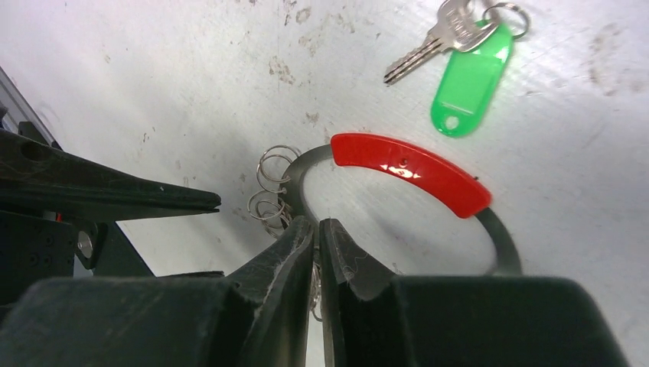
In this picture, how far from the camera is the point at (161, 127)?
A: 13 cm
B: 26 cm
-> B
Is the point at (185, 102) or the point at (464, 176) the nearer one?
A: the point at (464, 176)
B: the point at (185, 102)
-> A
How long would a straight line from the point at (383, 260) to the point at (123, 29) be?
A: 28 cm
B: 47 cm
-> A
how much further is the point at (383, 260) than the point at (447, 104) from the cam
A: 6 cm
B: 3 cm
-> B
